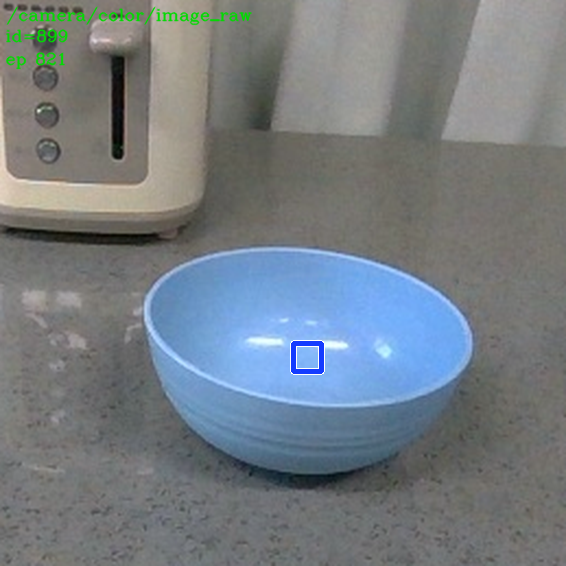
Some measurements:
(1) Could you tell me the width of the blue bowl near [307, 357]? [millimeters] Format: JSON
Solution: {"value_mm": 130}
